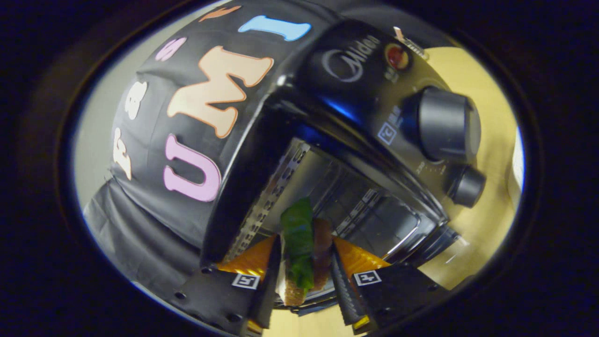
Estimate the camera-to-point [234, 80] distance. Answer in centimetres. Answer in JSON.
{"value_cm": 41}

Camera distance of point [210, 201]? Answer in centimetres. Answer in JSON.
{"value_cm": 59}

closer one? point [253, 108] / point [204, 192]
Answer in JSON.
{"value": "point [253, 108]"}

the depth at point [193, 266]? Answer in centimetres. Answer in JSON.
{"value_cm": 49}

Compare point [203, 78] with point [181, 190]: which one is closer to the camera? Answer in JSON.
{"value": "point [203, 78]"}

